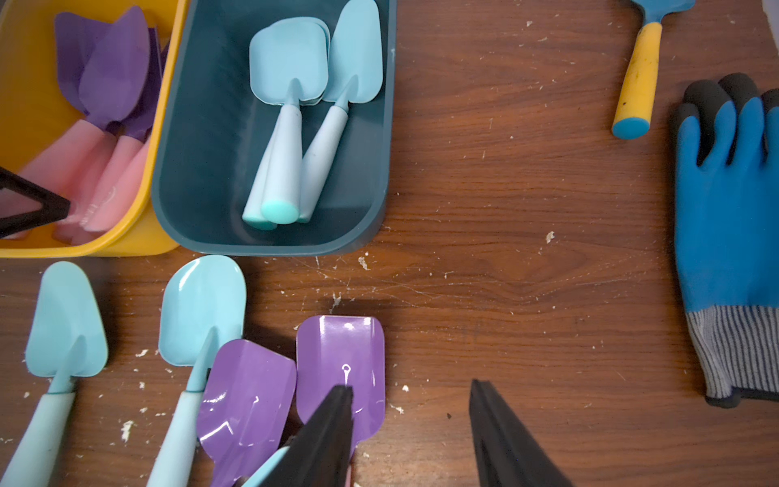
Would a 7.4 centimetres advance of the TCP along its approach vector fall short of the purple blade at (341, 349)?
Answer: yes
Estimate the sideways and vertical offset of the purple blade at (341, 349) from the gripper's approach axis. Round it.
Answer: 5 centimetres to the left, 7 centimetres down
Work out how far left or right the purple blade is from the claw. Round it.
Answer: 5 centimetres to the left
